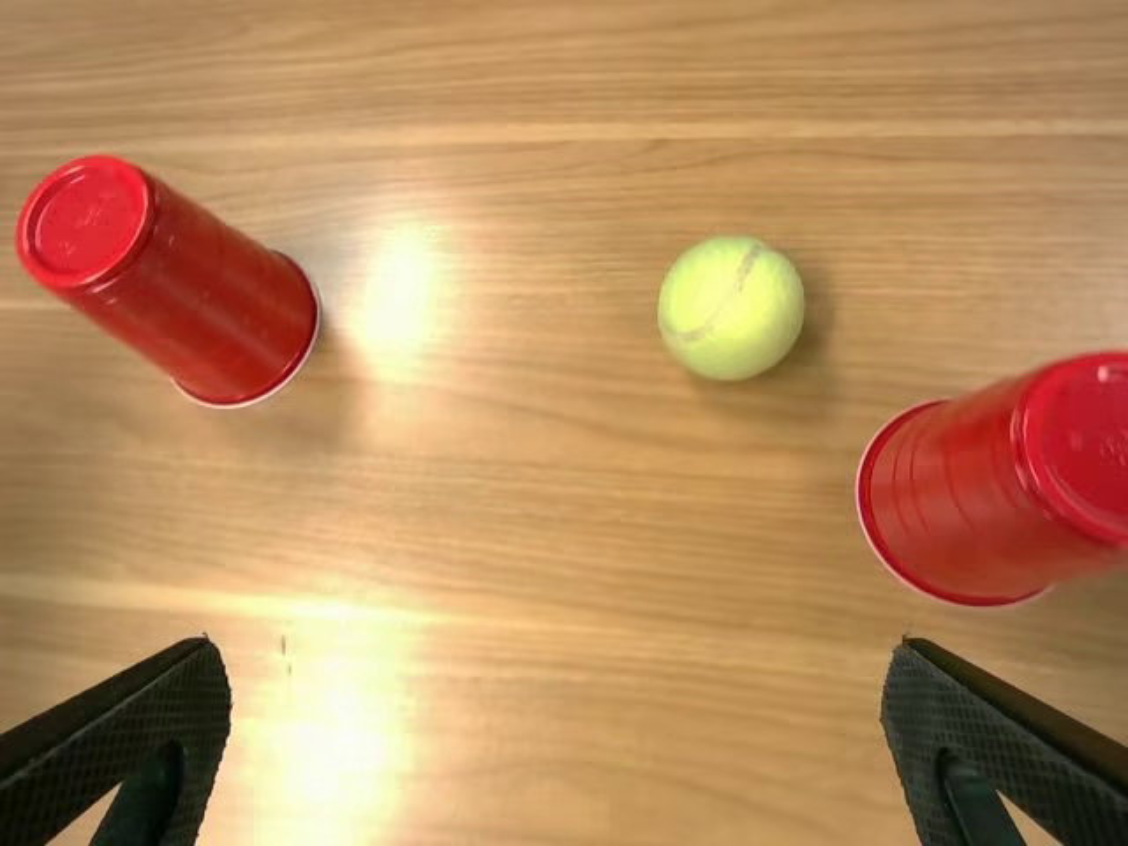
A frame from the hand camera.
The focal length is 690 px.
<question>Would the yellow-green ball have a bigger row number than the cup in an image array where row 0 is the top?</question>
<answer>no</answer>
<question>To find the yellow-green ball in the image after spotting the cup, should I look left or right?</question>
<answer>left</answer>
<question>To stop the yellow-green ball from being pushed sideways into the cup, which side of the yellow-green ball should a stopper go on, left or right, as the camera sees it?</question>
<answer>right</answer>
